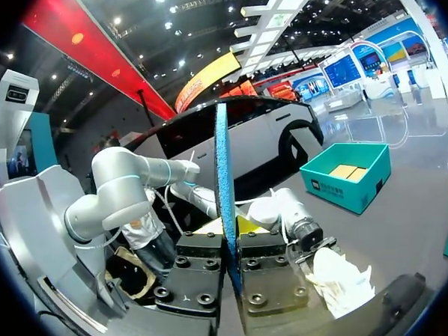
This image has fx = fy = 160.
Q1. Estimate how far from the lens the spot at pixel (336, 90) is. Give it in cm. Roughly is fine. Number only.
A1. 529

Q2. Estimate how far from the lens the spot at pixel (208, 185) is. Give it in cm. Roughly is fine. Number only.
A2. 276

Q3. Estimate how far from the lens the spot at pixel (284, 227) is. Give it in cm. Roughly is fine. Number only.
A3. 46

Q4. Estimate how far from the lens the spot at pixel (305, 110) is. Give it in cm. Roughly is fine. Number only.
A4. 270

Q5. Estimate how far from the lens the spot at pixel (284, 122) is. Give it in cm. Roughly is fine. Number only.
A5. 270

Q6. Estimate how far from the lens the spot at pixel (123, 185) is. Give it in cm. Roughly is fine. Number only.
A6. 30

